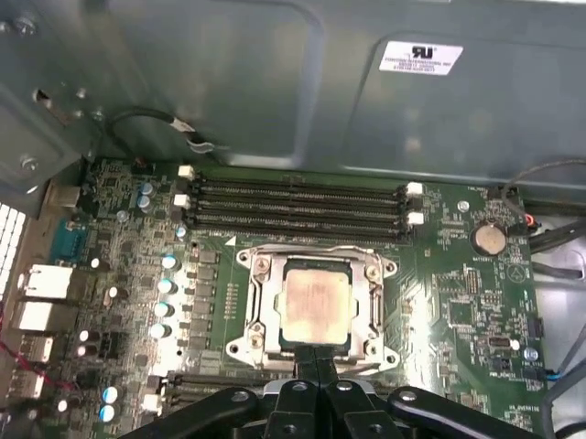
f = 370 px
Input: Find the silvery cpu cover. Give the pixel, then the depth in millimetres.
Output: (261, 306), 218 millimetres
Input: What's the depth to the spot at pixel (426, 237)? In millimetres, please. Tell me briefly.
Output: 241 millimetres from the camera.
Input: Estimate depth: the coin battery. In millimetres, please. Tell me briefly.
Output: 236 millimetres from the camera.
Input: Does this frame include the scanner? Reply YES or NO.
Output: NO
